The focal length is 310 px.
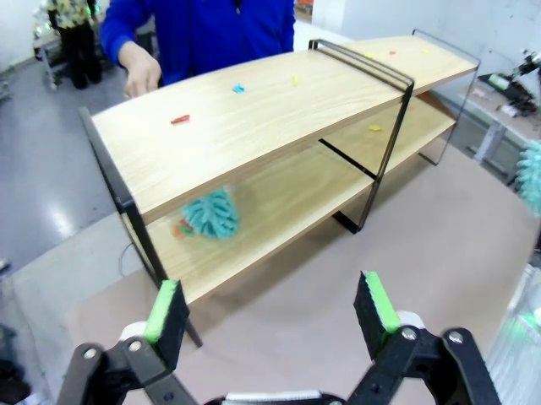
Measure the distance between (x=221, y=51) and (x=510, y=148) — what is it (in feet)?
10.690

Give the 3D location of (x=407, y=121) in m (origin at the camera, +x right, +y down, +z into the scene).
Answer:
(0.338, -0.213, 0.687)

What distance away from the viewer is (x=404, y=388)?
1.417 feet

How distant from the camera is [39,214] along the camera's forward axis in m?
1.714

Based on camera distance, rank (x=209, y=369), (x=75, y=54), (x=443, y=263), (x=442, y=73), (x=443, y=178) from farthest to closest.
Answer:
(x=75, y=54) → (x=443, y=178) → (x=443, y=263) → (x=442, y=73) → (x=209, y=369)

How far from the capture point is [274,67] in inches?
16.86

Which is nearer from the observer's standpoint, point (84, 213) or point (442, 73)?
point (442, 73)

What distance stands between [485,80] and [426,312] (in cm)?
208.7

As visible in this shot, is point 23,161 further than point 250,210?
Yes

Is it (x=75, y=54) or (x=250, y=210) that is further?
(x=75, y=54)

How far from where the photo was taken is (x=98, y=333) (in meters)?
0.473

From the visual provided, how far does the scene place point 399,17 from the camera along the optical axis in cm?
239.7

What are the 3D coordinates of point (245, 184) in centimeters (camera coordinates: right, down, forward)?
(-4.2, -3.8, 51.9)

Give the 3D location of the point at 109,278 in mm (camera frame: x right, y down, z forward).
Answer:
(-847, 375, 1435)

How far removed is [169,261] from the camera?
0.408m

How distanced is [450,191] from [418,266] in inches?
11.89

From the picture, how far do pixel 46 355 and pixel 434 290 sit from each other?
1.661m

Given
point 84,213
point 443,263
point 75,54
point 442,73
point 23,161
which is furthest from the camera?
point 75,54

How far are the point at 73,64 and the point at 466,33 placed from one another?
4.252 metres

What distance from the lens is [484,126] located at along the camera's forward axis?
2.796 metres

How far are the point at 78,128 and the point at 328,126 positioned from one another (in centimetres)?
285.3

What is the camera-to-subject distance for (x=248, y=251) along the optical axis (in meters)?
0.429

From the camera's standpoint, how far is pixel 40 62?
3792mm
